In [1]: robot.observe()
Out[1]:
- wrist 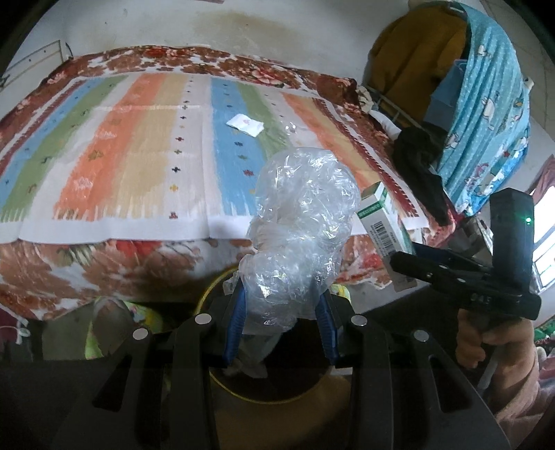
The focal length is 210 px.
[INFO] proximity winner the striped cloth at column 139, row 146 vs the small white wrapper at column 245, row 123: The striped cloth.
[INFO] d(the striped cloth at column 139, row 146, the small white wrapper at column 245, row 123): 291 millimeters.
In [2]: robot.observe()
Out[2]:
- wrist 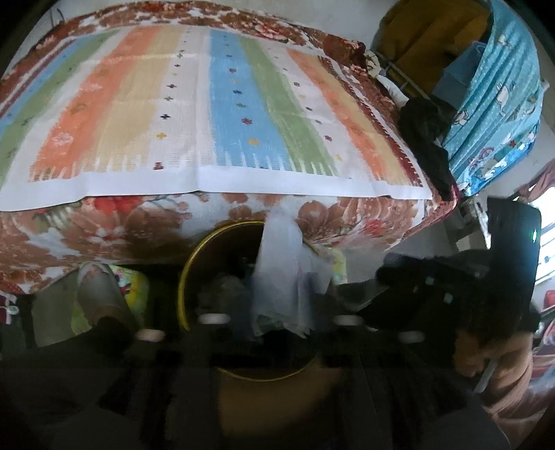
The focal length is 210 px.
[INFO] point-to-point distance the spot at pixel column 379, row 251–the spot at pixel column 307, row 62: 922 millimeters.
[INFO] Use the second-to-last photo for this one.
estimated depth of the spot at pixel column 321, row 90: 1077 millimeters.
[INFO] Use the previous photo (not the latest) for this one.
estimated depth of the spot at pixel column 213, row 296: 323 millimeters.
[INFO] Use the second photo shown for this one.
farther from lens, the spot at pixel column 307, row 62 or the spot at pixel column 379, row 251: The spot at pixel column 379, row 251.
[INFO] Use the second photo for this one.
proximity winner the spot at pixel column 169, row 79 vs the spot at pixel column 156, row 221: The spot at pixel column 156, row 221.
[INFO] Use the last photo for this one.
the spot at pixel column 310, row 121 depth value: 444 millimeters.
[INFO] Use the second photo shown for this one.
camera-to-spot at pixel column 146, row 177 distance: 225 millimeters.
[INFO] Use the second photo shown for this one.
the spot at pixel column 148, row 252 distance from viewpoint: 300 millimeters.
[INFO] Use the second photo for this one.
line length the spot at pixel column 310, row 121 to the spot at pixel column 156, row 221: 386 millimeters.
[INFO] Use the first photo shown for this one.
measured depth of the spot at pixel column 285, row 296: 114 millimeters.
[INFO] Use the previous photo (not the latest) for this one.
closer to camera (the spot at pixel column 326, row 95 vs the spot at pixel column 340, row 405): The spot at pixel column 340, row 405.
